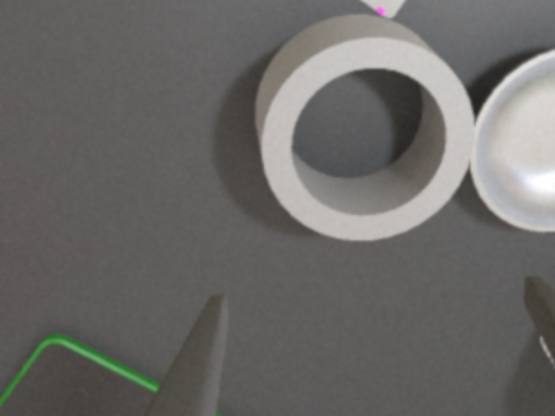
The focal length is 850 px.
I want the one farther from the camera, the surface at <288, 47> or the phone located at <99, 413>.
phone located at <99, 413>
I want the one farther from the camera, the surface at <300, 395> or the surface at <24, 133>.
surface at <300, 395>
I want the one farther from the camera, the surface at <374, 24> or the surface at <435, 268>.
surface at <435, 268>
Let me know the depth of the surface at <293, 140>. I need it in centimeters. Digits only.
45.5
